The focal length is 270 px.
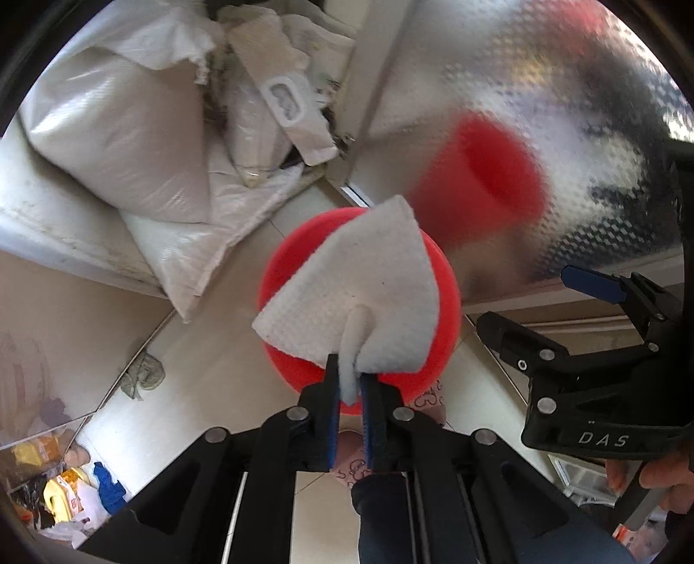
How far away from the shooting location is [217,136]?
32.7 cm

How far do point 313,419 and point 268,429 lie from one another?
0.051ft

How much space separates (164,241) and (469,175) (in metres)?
0.41

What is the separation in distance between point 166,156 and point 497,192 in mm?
366

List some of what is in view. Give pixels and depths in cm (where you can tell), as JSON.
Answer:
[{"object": "red bucket", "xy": [278, 282]}, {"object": "white textured paper towel", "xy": [360, 300], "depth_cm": 9.7}]

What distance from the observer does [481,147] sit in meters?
0.21

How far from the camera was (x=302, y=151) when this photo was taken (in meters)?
0.37

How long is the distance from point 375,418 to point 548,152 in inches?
9.37

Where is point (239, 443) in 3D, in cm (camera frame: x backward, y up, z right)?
(-6.2, -4.5, -3.2)

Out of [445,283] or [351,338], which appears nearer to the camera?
[351,338]

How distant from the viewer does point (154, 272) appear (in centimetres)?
31.9

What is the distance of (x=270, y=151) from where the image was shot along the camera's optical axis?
1.124ft

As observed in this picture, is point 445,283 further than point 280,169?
No

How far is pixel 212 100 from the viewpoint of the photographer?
0.27 meters

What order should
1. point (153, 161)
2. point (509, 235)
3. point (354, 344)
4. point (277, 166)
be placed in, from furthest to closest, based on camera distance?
point (277, 166), point (509, 235), point (153, 161), point (354, 344)

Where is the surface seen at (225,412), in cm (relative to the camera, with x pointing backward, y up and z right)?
(-45.9, -25.6, -25.8)

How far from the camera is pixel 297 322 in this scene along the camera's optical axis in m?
0.11

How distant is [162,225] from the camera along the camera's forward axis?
0.31m
